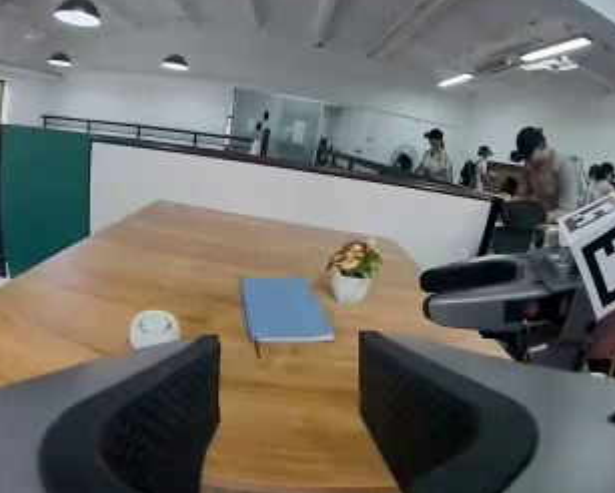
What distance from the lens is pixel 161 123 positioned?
19.077 ft

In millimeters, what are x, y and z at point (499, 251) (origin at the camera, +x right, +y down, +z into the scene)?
(766, 44, 1121)

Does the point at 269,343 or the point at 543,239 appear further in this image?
the point at 269,343

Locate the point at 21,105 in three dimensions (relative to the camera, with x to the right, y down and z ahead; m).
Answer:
(-7.009, -3.111, 4.964)

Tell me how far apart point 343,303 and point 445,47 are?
6.314 m

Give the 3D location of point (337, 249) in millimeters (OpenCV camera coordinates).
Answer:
(103, 12, 1046)

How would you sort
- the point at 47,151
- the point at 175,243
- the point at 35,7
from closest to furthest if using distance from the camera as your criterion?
the point at 175,243 < the point at 47,151 < the point at 35,7

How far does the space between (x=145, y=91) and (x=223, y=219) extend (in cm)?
638.5

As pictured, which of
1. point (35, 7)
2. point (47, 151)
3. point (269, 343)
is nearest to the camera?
point (269, 343)

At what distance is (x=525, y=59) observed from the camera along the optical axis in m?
3.184

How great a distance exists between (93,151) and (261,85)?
5.579 meters

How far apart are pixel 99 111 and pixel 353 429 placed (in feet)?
25.532

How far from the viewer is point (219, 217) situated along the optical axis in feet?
3.706

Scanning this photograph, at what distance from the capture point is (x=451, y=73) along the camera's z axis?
5861 mm

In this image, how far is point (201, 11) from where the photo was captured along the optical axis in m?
4.753

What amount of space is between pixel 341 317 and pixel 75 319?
49.8cm

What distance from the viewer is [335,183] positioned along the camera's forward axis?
47.61 inches

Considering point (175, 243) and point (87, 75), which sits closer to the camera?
point (175, 243)

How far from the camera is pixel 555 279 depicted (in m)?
0.212

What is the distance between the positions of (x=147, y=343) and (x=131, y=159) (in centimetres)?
100.1

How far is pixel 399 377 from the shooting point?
85 millimetres

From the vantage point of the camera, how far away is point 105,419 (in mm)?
56

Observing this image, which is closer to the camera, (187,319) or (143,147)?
(187,319)
